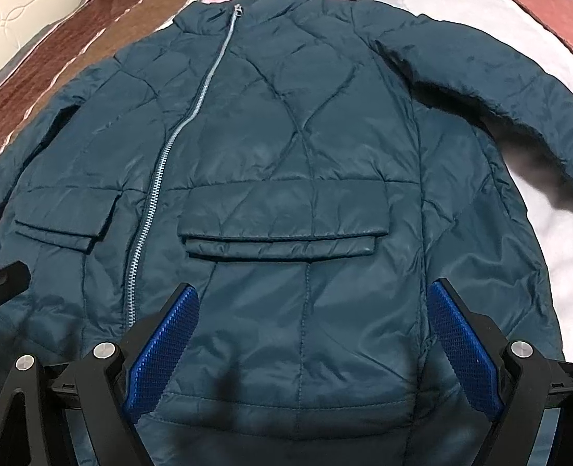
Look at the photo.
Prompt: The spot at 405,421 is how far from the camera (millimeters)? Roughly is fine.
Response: about 129 millimetres

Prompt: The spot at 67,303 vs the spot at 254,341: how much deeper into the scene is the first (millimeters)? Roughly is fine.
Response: about 45 millimetres

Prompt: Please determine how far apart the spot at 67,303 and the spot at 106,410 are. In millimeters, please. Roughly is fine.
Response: about 215 millimetres

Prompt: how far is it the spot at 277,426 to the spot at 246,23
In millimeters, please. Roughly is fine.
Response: about 479 millimetres

